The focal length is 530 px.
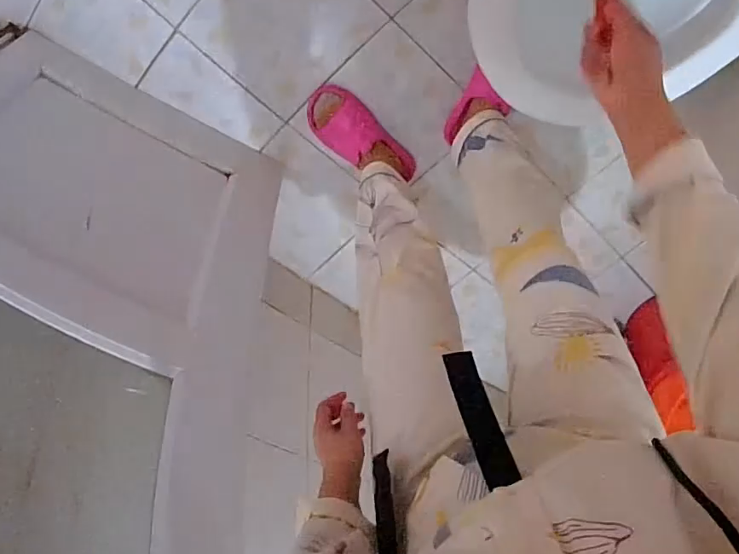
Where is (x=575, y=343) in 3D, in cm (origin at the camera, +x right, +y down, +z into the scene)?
(23.9, 8.4, 58.5)

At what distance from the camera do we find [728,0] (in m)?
0.509

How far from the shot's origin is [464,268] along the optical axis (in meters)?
1.284

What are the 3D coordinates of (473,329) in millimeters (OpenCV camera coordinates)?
(255, 131, 1284)

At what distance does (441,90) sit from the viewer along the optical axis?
3.173ft

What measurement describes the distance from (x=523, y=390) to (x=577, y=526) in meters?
0.374

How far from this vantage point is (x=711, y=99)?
0.584m

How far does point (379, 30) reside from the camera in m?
0.904

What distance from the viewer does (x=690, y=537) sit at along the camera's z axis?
0.194m

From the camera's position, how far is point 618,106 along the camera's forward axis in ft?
1.309

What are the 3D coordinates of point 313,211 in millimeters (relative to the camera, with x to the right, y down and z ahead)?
(-128, -144, 1182)

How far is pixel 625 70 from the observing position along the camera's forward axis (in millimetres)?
392

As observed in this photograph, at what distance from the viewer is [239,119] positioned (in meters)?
1.001

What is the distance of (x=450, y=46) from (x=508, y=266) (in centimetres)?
48.2
